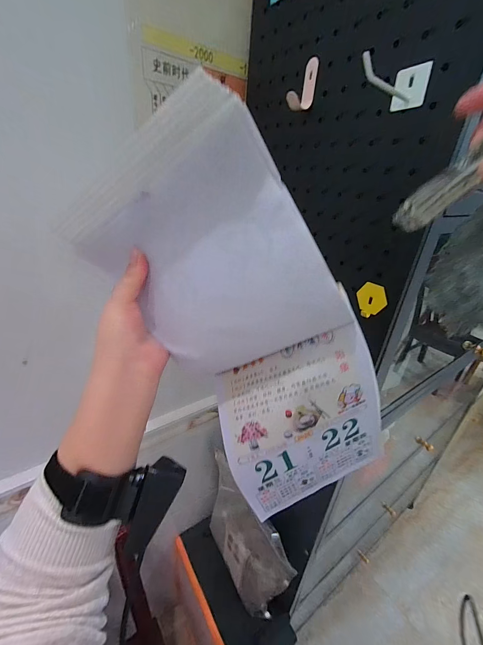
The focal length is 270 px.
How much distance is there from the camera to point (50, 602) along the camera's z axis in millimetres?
193

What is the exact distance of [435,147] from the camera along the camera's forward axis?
0.248 m

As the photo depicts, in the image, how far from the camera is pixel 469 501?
156.5cm

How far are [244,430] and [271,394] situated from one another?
4.8 cm

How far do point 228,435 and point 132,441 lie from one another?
3.93 inches

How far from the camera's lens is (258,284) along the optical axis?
0.768 ft

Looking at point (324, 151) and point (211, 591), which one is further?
point (211, 591)

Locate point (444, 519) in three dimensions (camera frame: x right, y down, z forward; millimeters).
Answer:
(1082, 1048, 1466)

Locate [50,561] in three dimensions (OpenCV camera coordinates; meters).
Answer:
(-0.139, 0.173, 0.199)

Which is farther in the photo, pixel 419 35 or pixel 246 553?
pixel 246 553

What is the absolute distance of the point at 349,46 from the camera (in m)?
0.291

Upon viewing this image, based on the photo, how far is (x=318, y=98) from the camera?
33.1 cm

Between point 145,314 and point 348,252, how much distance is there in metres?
0.251

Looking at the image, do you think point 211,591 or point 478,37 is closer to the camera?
point 478,37

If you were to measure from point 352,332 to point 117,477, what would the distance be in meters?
0.238

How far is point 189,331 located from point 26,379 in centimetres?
43.0

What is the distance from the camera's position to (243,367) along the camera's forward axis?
309 millimetres

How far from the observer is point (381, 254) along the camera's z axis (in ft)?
1.010

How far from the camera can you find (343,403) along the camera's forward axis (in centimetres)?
27.7

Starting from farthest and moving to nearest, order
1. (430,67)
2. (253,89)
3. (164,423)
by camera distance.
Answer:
(164,423) > (253,89) > (430,67)

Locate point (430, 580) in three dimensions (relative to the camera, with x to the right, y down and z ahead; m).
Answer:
(0.879, 1.199, 1.280)

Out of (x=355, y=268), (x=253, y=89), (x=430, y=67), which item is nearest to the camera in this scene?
(x=430, y=67)

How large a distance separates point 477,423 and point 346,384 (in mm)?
2141
